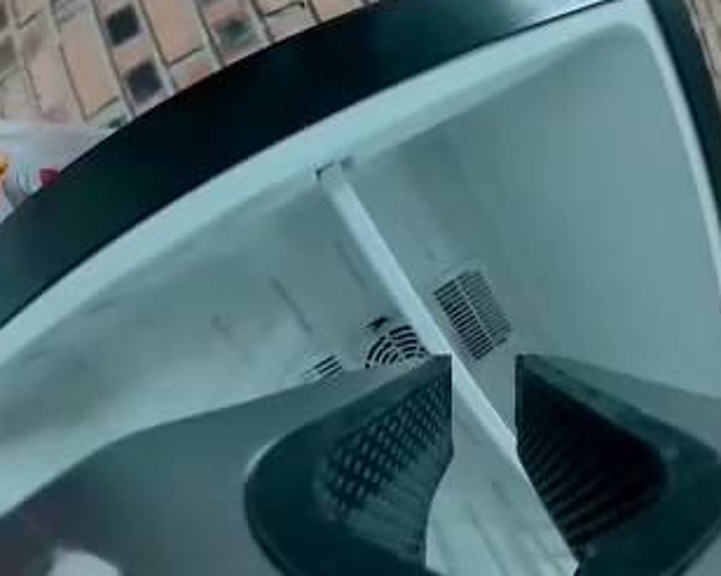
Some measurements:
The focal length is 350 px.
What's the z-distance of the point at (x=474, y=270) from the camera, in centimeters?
31.4 centimeters or so.
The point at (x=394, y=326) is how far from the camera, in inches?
It's about 12.6 inches away.
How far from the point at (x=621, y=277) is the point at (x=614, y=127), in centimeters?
It's about 9.9 centimeters.
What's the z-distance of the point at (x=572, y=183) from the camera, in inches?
Depth: 6.3 inches.
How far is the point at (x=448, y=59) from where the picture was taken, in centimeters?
Roughly 7.4 centimeters from the viewpoint.
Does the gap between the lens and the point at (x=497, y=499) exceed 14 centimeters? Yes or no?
yes
